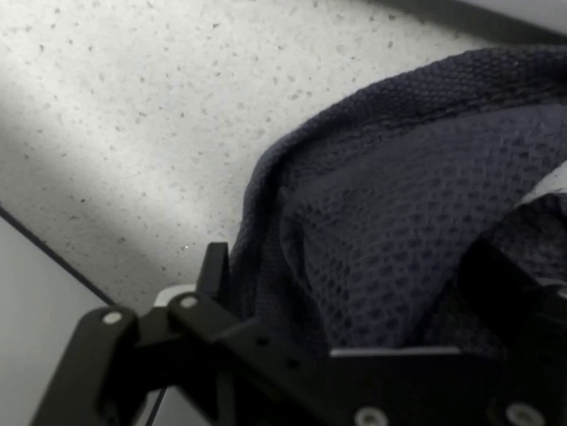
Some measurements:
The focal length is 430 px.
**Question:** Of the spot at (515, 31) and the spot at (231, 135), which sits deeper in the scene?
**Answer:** the spot at (231, 135)

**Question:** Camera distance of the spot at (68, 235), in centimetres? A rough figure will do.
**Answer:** 24 centimeters

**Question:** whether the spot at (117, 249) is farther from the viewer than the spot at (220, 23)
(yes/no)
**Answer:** yes

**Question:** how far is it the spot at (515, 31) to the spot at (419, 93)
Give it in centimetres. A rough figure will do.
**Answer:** 4 centimeters

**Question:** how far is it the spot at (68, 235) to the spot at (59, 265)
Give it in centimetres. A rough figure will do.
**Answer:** 2 centimeters

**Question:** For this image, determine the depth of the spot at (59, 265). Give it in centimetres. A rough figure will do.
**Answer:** 25 centimeters

